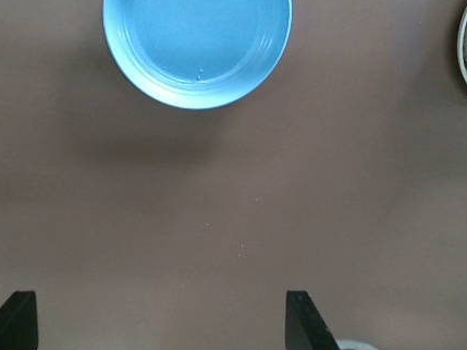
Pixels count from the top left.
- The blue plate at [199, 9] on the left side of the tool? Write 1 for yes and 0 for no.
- 0
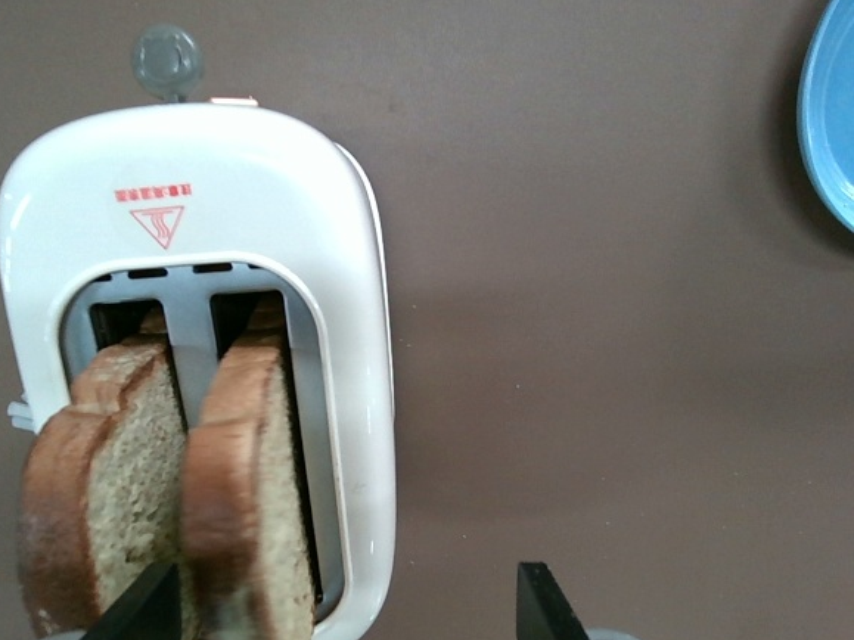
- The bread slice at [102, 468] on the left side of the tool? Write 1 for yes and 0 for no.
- 1
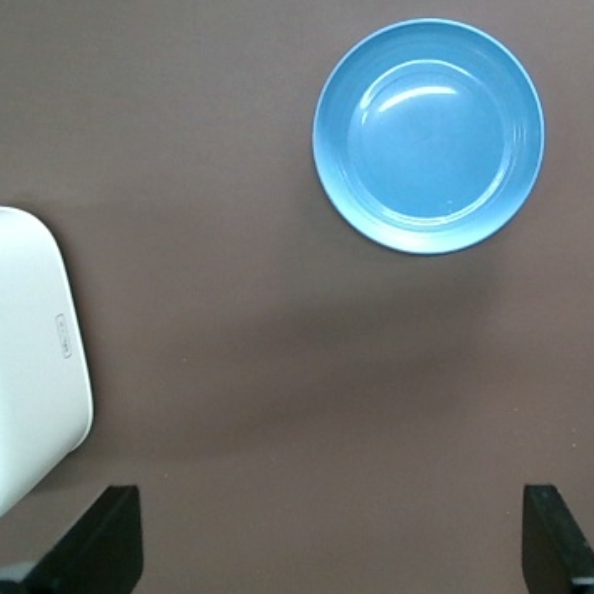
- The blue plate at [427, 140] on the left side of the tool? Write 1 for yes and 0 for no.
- 0
